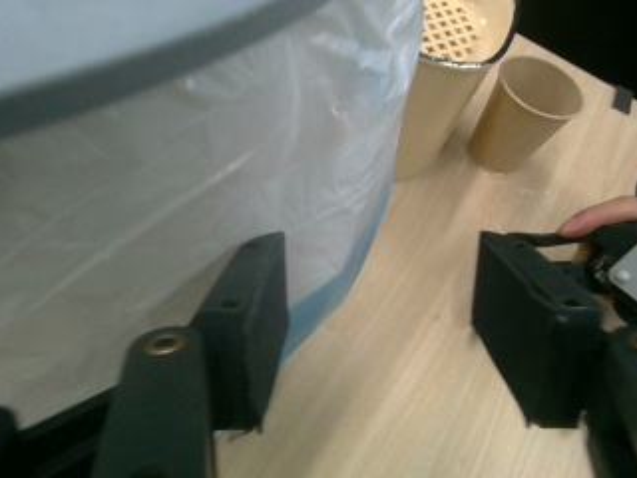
Q: How wide must the gripper open to fit around the cup at (x=514, y=124), in cm? Round it.
A: Something like 6 cm.
Q: Actual length of the cup at (x=514, y=124), please. Give it in cm. Round it.
A: About 10 cm, I think.
